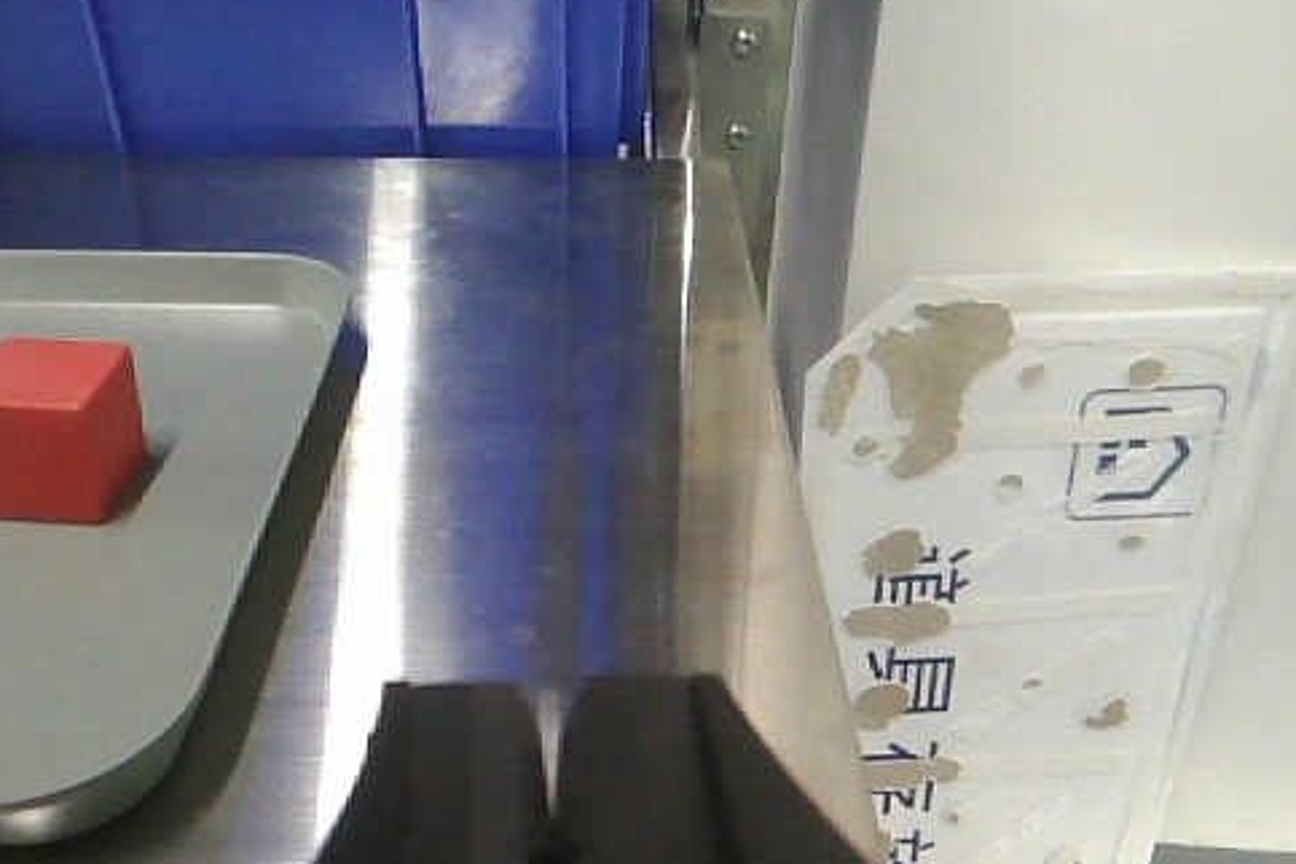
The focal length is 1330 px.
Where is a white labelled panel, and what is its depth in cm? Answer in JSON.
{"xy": [1047, 613], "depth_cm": 92.0}
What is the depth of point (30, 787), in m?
0.265
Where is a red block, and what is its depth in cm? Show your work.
Position in the image: (41, 427)
Edges: (45, 339), (45, 521)
Size in the image = 521 − 339 = 182 px
Physical size ≈ 4.7 cm
Depth = focal length × physical size / size in the image = 1330 × 4.7 / 182 = 34.3 cm
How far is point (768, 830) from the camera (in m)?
0.088
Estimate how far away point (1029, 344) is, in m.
0.830
